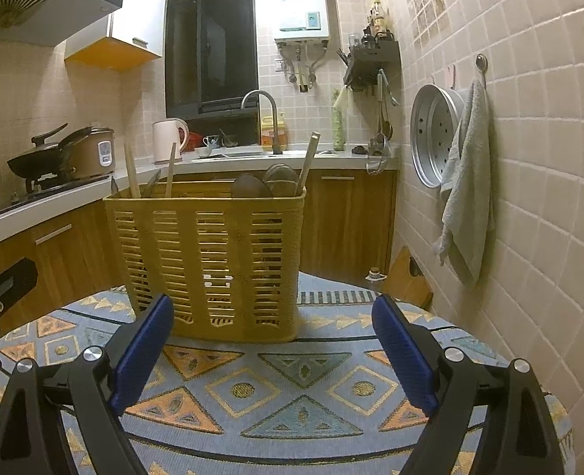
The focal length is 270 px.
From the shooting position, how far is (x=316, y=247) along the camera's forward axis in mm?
1295

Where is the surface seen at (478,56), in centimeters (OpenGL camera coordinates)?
(39.6, 36.4, -36.8)

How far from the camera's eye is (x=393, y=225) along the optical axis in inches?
47.99

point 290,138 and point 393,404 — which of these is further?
point 290,138

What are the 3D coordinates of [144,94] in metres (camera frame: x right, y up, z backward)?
(-0.953, 0.930, -1.409)

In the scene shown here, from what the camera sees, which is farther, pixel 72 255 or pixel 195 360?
pixel 72 255

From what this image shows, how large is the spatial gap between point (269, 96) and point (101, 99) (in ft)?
3.467

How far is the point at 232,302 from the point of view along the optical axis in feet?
0.806

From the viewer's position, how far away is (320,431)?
0.546 ft

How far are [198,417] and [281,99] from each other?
1767 mm

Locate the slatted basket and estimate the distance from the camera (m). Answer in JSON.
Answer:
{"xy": [210, 249], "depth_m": 0.224}

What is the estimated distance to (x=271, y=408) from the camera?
18.7cm

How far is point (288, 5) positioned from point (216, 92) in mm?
800

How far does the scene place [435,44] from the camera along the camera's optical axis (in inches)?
21.60

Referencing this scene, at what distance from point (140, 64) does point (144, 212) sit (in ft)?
5.790

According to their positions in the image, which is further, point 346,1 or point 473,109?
point 346,1

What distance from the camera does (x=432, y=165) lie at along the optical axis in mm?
694

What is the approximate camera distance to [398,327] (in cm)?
8.7
